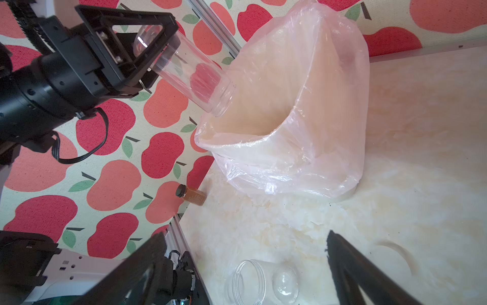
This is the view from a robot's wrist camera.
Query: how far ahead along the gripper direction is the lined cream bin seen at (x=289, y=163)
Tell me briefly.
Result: 10 centimetres more.
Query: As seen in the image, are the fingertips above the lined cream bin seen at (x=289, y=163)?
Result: No.
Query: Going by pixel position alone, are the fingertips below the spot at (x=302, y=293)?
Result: No.
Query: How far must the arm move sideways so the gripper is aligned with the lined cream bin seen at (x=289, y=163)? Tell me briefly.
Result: Estimate: 5 centimetres right.
